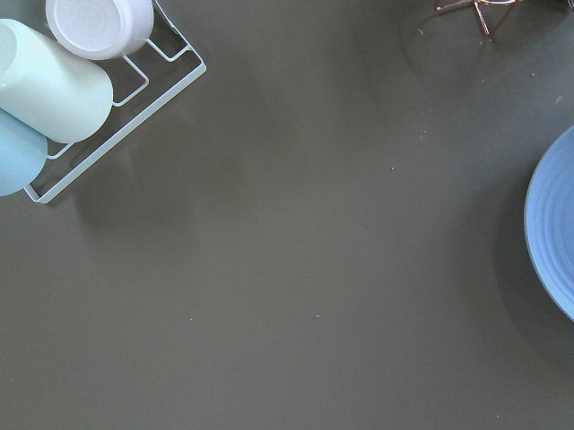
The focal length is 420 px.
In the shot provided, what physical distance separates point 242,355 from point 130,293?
131 mm

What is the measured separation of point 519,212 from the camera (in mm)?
400

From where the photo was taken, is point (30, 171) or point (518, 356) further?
point (518, 356)

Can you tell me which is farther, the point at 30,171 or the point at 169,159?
the point at 169,159

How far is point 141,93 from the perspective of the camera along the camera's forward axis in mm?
449

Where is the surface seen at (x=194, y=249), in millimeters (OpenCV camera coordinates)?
(-95, 33, 425)

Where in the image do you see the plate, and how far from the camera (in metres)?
(556, 233), 0.387 metres

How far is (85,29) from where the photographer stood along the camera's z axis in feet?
0.98

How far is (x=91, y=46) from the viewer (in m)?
0.30

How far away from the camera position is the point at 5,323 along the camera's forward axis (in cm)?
43.4

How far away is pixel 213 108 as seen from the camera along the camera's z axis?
17.38 inches

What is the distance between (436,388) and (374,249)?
140 millimetres

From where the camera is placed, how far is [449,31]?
1.402 ft

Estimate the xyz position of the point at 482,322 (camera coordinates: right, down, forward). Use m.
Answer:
(0.183, 0.099, 0.390)

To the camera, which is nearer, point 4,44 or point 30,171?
point 4,44

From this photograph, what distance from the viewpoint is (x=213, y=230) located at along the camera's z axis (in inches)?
16.74

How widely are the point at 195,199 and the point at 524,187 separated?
1.064 ft

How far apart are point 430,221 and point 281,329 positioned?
0.18 meters
